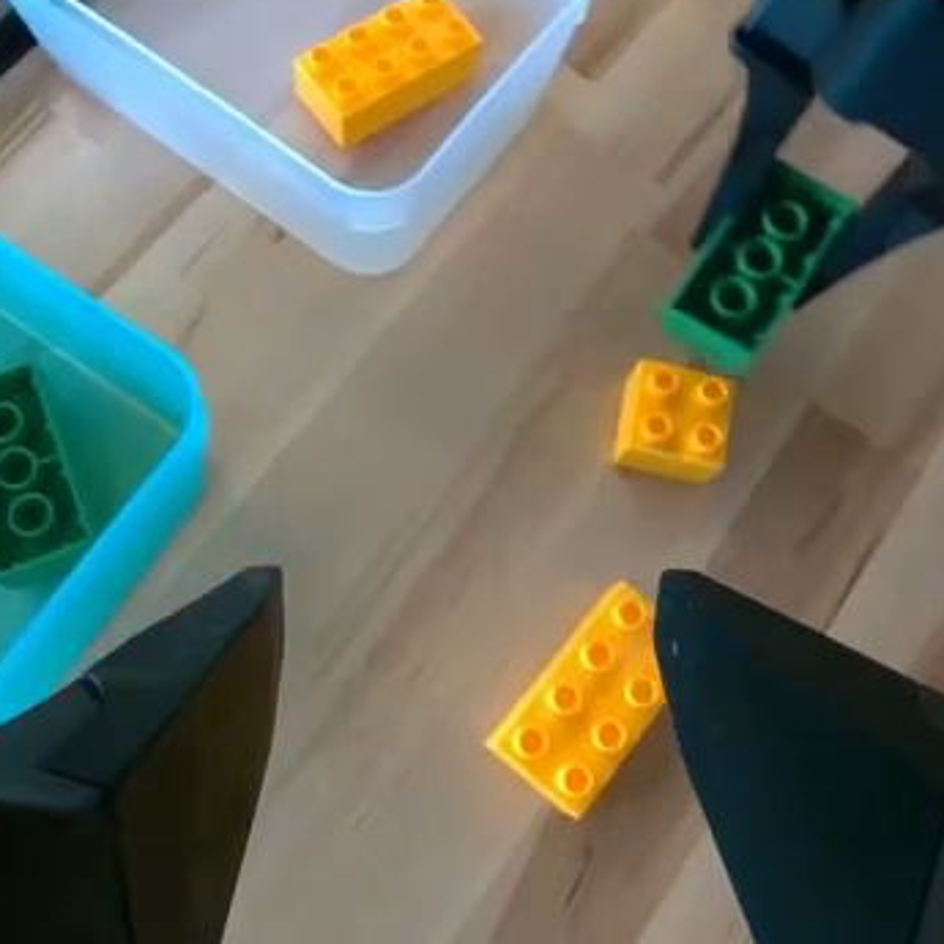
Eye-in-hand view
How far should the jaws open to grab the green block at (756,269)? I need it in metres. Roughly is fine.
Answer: The green block at (756,269): about 0.03 metres.
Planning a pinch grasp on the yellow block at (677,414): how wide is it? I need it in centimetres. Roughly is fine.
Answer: About 3 centimetres across.
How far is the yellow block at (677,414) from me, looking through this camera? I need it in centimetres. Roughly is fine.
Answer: Roughly 29 centimetres from the viewpoint.
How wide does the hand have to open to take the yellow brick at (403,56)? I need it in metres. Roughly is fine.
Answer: My estimate is 0.04 metres.
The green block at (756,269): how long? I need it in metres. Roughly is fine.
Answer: My estimate is 0.07 metres.
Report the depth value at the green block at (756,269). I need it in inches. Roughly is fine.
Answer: The camera is 11 inches from the green block at (756,269).
